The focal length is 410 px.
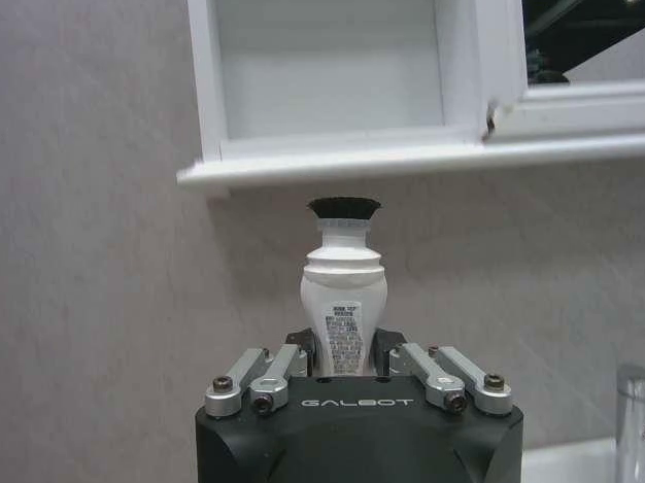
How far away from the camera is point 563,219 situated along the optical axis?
52.0 centimetres

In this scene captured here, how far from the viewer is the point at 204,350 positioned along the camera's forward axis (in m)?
0.478

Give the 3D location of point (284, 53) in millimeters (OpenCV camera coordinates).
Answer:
(-44, -225, 485)

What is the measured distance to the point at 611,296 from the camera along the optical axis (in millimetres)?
530

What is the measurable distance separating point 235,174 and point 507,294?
0.371 meters

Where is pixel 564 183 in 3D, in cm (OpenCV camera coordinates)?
(31.2, -7.5, 51.9)

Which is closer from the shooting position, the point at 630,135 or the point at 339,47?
the point at 630,135

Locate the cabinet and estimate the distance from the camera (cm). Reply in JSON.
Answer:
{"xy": [342, 161], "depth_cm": 37.3}

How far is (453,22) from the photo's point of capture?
452 millimetres

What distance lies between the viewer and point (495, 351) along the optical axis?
51.4 centimetres

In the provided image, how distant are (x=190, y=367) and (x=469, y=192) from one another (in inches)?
15.81

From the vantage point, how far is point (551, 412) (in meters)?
0.524

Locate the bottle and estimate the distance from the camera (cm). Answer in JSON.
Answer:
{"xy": [343, 305], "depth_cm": 19.2}

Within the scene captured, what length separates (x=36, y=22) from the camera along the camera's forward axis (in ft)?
1.497

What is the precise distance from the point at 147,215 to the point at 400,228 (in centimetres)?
30.0

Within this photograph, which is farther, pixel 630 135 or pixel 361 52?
pixel 361 52

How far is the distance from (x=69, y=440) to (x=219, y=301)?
0.237 metres

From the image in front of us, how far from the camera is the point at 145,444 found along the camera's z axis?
0.474m

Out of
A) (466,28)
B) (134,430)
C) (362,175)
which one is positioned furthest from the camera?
(134,430)
